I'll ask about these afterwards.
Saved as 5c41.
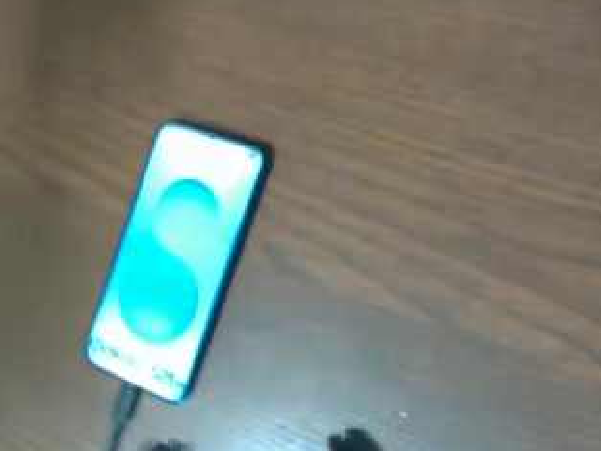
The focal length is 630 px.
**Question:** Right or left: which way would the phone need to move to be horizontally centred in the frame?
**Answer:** right

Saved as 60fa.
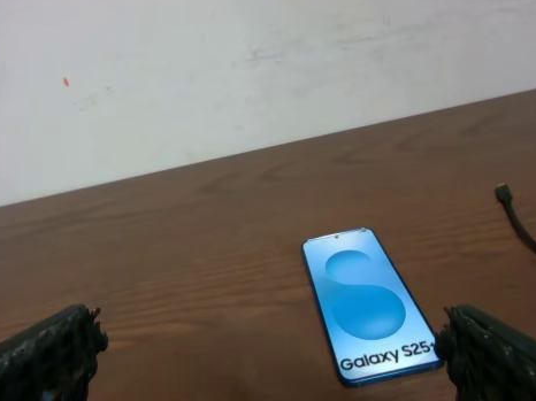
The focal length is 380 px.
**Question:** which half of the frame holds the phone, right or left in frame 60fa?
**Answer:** right

